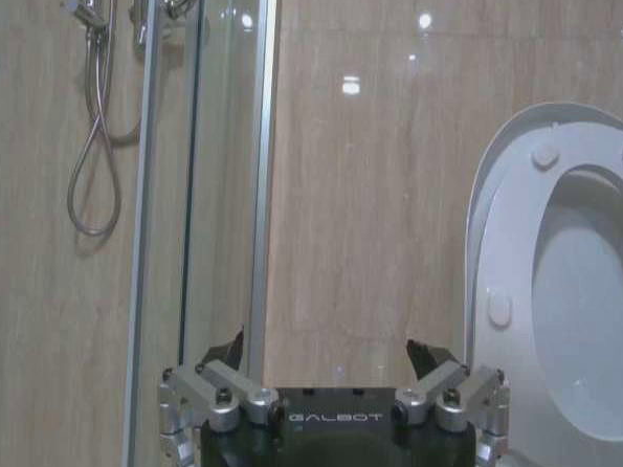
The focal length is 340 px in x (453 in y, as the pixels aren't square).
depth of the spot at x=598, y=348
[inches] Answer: 21.3 in
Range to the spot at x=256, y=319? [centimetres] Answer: 83.6 cm
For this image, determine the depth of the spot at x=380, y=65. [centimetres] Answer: 88.5 cm
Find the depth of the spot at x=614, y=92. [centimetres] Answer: 81.2 cm
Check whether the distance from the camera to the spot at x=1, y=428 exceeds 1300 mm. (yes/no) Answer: No
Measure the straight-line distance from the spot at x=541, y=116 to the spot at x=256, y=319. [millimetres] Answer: 680 mm
